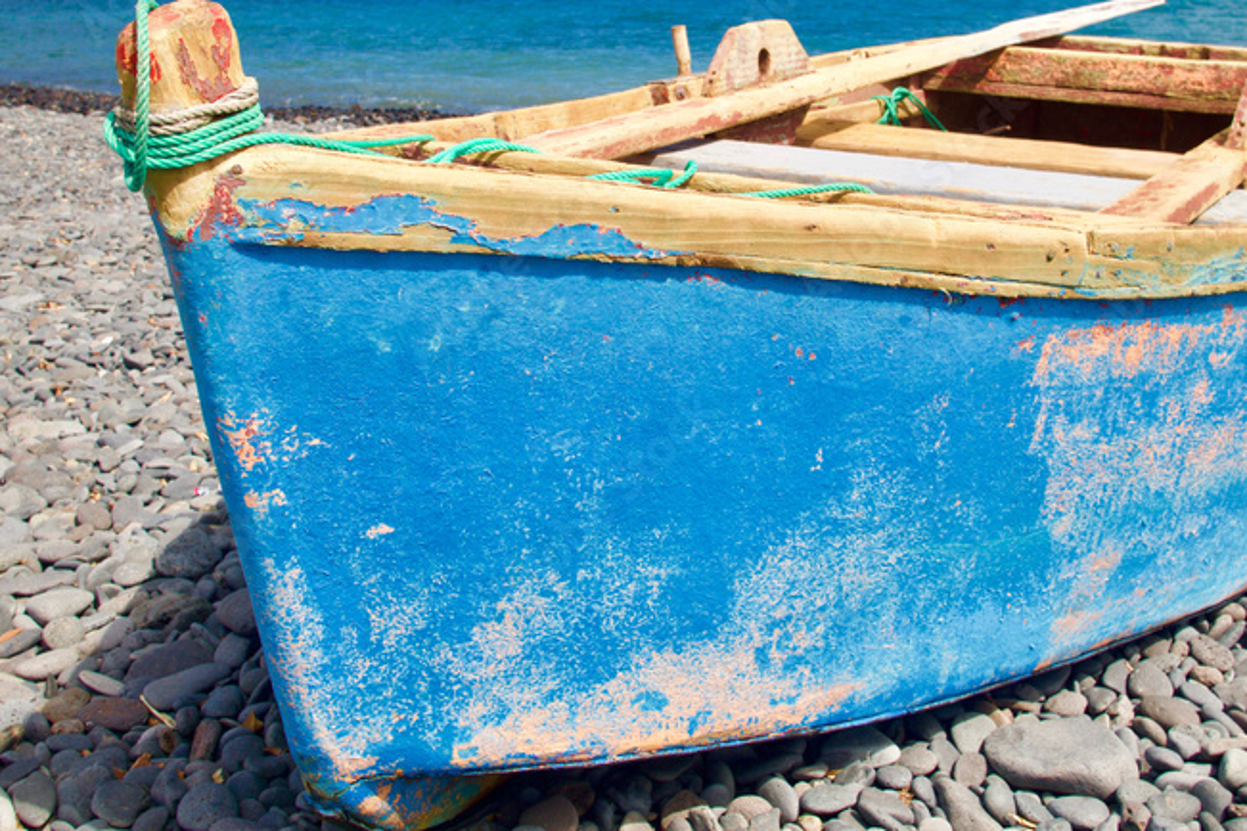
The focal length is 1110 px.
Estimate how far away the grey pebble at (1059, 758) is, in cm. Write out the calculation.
Edges: (983, 743), (1135, 763)
Real size ≈ 33.3 cm
Size in pixels = √((1135 − 983)² + (763 − 743)²) = 153 px
Distance = focal length × real size / size in pixels = 1110 × 33.3 / 153 = 241.6 cm
